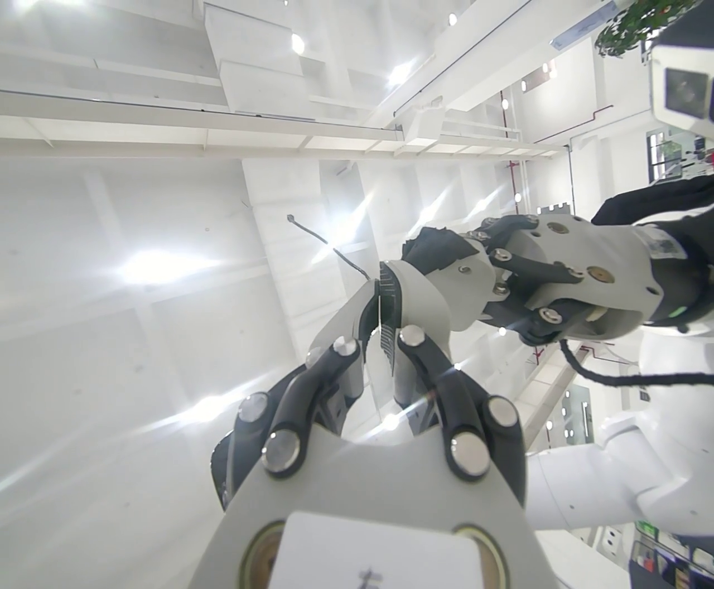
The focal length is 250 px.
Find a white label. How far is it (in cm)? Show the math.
Position in the image: (323, 551)
Edge pixels: (279, 550), (478, 550)
Size in pixels = 478 - 279 = 199 px
Real size ≈ 3.7 cm
Depth = focal length × real size / size in pixels = 250 × 3.7 / 199 = 4.6 cm
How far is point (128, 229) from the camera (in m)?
3.689
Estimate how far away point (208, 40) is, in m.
4.055
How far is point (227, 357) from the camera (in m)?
4.832
